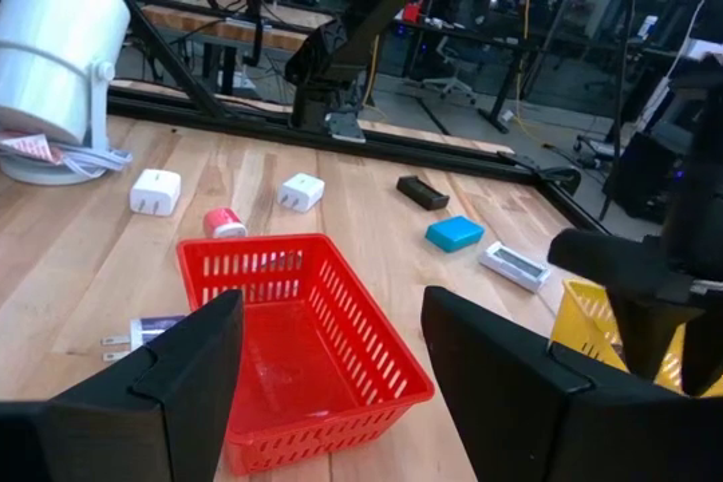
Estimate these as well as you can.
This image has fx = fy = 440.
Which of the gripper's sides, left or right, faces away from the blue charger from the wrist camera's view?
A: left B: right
A
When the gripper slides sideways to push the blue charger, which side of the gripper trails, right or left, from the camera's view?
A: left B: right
A
